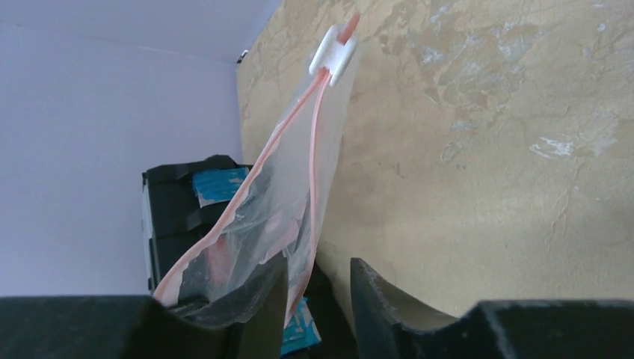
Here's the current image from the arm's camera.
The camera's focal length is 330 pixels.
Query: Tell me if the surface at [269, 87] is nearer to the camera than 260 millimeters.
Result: No.
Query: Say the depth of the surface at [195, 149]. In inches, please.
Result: Around 28.1 inches.
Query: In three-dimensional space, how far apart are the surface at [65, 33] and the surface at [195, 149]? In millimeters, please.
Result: Around 318 millimeters.
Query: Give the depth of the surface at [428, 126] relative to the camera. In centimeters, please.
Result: Around 29.4 centimeters.
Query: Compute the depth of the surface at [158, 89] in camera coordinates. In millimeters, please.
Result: Around 691 millimeters.
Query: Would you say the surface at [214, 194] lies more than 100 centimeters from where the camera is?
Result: No.
